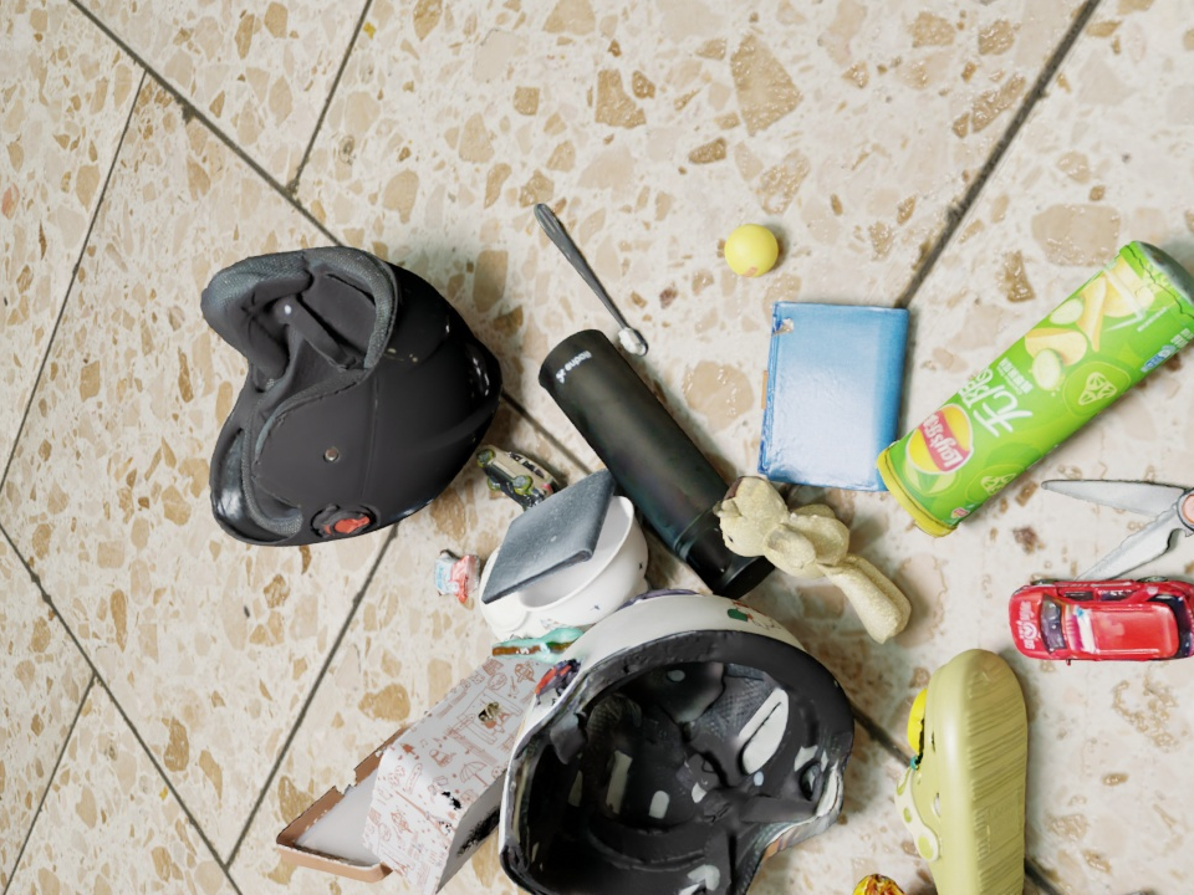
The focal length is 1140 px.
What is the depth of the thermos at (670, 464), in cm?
89.8
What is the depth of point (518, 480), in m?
0.980
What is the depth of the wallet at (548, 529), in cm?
91.6
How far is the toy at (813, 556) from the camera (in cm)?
80.1
